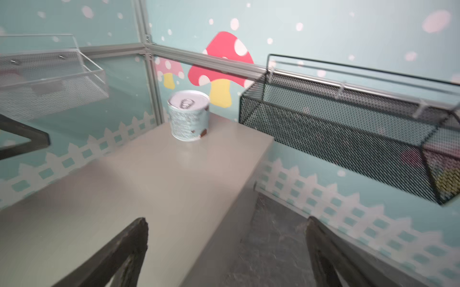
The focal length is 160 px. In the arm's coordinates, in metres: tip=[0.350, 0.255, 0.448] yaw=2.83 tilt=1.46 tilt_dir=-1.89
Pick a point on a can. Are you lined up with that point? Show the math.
Can: at (189, 115)
Going straight down, the gripper lands at: (216, 286)
Gap right in the picture ≈ -0.056 m
Gap up in the picture ≈ 0.192 m
Picture right, in the arm's axes = (cos(yaw), sin(yaw)) = (cos(2.83), sin(2.83)) = (-0.952, 0.307)
Picture up, in the arm's axes = (-sin(yaw), cos(yaw)) = (-0.307, -0.952)
Move = gap right × picture right + gap up × picture up = -0.056 × (-0.952, 0.307) + 0.192 × (-0.307, -0.952) = (-0.006, -0.200) m
New position = tip + move = (0.350, 0.255) + (-0.006, -0.200) = (0.344, 0.055) m
Length of the move = √((-0.006)² + (-0.200)²) = 0.200 m
Lined up (within 0.02 m)? 0.200 ≥ 0.02, so no
